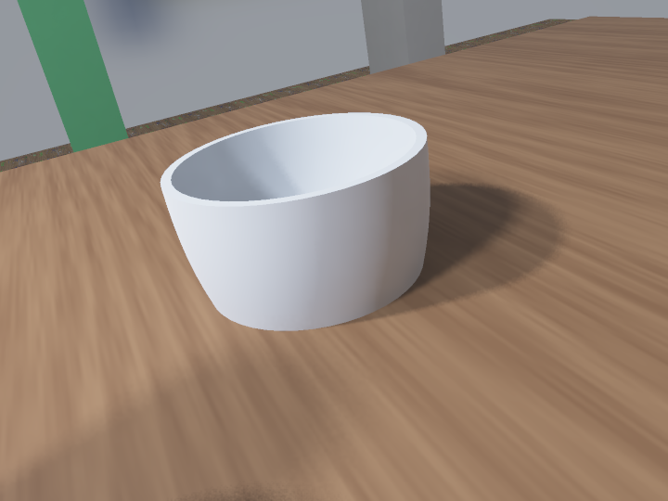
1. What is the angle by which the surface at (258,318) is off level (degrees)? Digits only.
77
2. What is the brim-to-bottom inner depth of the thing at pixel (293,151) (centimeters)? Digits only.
5.1
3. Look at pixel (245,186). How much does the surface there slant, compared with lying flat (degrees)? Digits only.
85
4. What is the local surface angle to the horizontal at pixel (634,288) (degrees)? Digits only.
0
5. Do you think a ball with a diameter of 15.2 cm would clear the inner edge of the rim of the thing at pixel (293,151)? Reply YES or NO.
NO
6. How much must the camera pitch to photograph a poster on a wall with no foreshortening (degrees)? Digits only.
27
